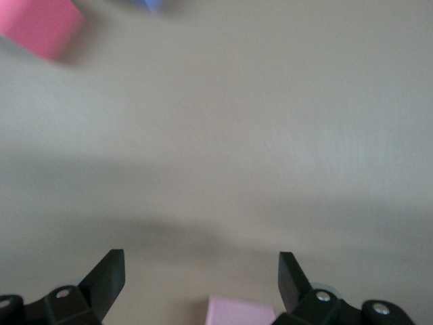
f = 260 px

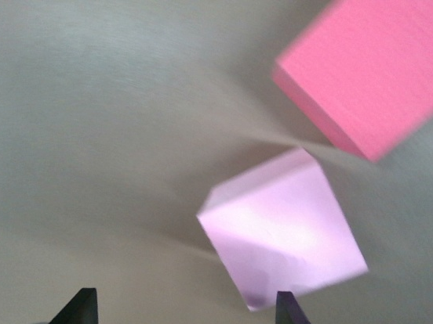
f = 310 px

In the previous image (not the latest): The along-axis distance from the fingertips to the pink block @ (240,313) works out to 80mm.
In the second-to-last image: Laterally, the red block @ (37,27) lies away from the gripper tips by 146mm left.
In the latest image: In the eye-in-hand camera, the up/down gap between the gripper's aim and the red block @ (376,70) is 115mm up.
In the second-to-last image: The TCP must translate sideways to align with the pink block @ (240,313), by 31mm right.
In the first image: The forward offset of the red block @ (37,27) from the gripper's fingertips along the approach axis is 75mm.
